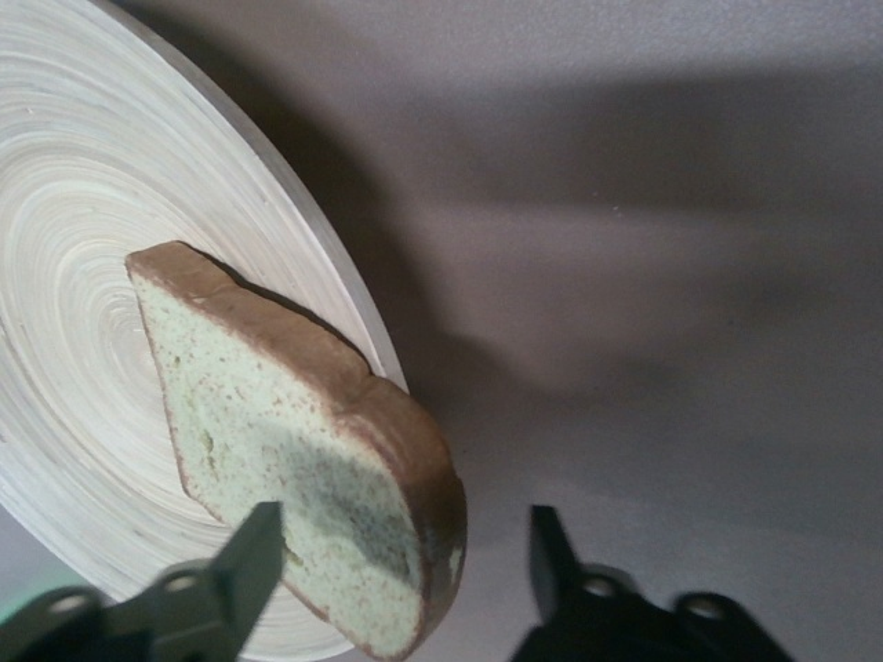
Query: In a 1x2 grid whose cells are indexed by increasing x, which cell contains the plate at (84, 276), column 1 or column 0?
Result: column 0
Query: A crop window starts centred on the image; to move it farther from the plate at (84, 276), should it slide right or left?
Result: right
